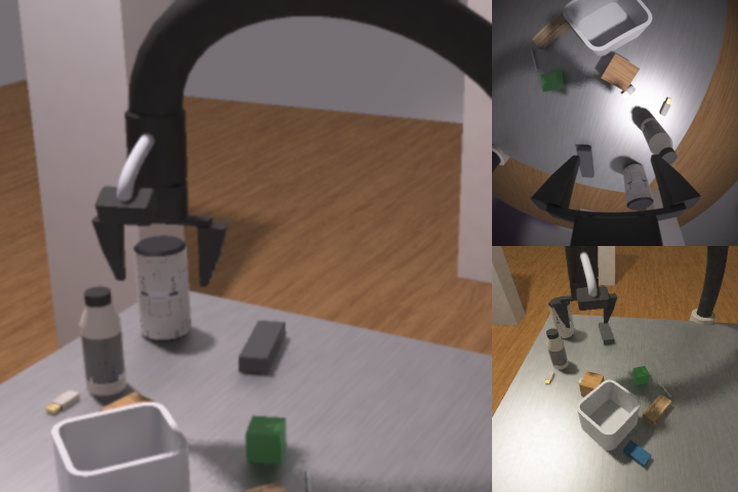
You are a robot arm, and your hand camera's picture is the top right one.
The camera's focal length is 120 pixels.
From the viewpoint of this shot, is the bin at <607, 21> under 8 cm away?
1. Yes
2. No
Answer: 2
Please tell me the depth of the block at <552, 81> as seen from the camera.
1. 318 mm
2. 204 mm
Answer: 2
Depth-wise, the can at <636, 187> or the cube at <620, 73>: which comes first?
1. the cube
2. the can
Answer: 1
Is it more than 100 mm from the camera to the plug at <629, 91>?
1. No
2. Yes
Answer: 2
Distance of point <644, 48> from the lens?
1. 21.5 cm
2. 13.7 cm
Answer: 1
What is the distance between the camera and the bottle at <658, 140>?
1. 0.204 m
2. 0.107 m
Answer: 1
